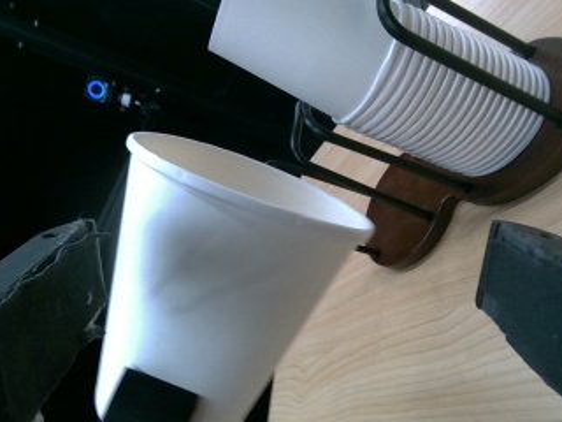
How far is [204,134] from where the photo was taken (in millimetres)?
1561

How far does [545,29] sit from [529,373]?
214mm

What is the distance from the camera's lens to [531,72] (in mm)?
224

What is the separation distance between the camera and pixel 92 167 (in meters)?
1.575

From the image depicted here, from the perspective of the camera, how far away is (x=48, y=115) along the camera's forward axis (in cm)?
150.7

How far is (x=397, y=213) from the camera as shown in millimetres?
329

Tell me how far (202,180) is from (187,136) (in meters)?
1.554

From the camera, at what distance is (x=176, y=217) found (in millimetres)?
92

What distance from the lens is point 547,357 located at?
2.91 inches

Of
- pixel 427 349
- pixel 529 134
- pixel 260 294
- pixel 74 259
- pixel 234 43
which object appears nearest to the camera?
pixel 74 259

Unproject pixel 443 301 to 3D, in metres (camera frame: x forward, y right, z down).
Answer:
(0.264, 0.109, 0.061)

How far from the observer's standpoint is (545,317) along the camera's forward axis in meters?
0.074

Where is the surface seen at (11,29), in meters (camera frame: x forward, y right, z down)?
(1.418, -1.056, -0.714)

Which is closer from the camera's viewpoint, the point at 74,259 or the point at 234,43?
the point at 74,259

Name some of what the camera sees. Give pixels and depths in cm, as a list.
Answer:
- cup (220, 282): 9.5 cm

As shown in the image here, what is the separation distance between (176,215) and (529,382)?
19.7 cm

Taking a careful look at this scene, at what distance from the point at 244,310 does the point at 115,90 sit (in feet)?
5.186

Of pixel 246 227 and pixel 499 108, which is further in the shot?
pixel 499 108
